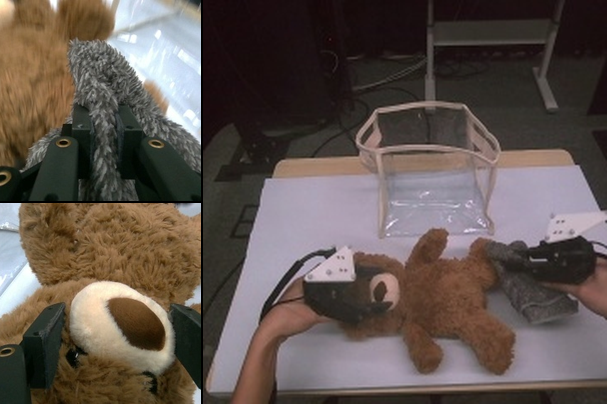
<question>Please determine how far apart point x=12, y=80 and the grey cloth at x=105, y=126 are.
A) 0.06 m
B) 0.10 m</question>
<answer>B</answer>
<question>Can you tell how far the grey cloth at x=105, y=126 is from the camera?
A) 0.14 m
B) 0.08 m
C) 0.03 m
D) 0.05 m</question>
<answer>B</answer>
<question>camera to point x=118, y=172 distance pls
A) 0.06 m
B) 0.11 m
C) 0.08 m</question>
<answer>C</answer>
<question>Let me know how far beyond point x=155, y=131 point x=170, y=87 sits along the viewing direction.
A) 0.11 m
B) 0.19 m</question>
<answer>B</answer>
